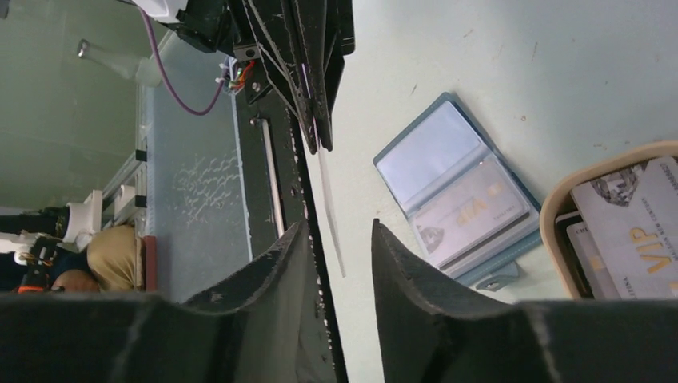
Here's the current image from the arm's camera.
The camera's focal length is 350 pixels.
Suppose a robot must pull the pocketed card located at (481, 203), not push it, so it ends up further off-centre in the image. Which side of the pocketed card located at (481, 203) should the gripper hold, left or right?
right
If one sentence says the beige tray located at (559, 203) is not left of centre and another says the beige tray located at (559, 203) is not right of centre, which sentence is correct, the first or the second?
the first
